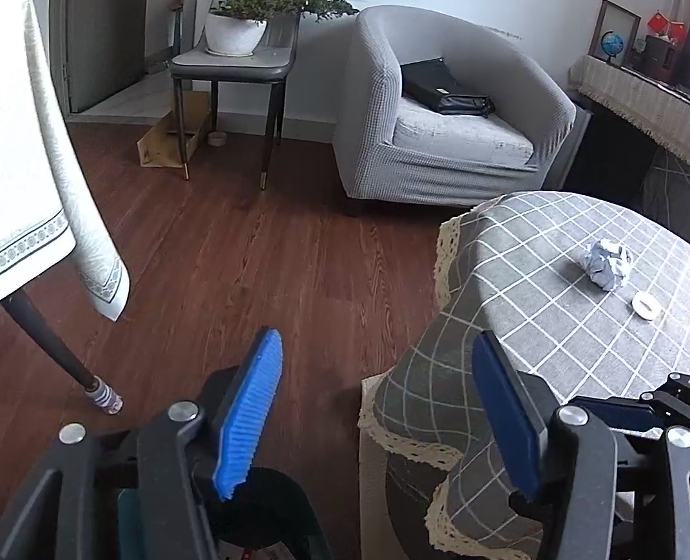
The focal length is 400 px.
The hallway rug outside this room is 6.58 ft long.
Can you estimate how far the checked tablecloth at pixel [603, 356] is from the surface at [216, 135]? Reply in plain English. I'd say 165.3 cm.
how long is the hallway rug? The hallway rug is 6.58 ft long.
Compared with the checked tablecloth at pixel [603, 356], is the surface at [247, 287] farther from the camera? Yes.
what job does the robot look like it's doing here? Probably tidying up trash
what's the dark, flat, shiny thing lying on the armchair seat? It looks like a black bag or case.
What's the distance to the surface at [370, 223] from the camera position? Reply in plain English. The depth is 127.4 cm.
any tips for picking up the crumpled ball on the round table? Close the jaws gently around its middle and lift straight up so you don't drag the cloth.
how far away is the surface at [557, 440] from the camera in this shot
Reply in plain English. The camera is 7.7 cm from the surface at [557, 440].
